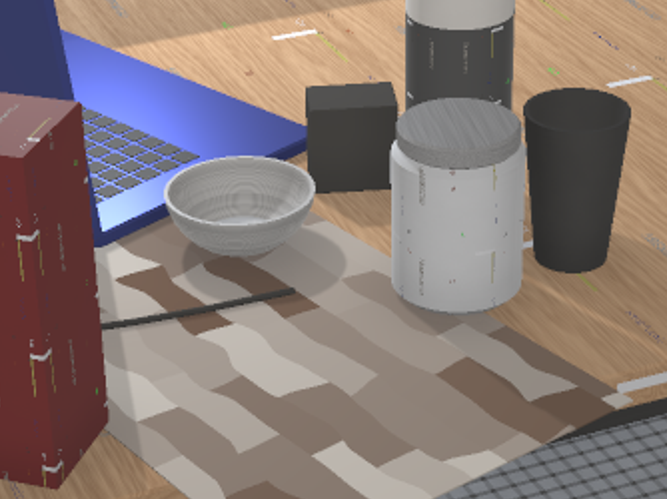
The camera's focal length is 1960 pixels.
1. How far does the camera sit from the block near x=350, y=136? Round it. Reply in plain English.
The camera is 1.4 metres from the block near x=350, y=136.
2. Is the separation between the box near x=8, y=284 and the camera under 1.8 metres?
yes
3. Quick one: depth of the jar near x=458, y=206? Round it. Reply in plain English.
Depth: 1.3 metres.
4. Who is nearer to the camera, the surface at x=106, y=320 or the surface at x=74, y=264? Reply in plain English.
The surface at x=74, y=264 is closer to the camera.
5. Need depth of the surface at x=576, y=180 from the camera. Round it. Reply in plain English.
Around 1.3 metres.
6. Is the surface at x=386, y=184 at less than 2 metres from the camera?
yes
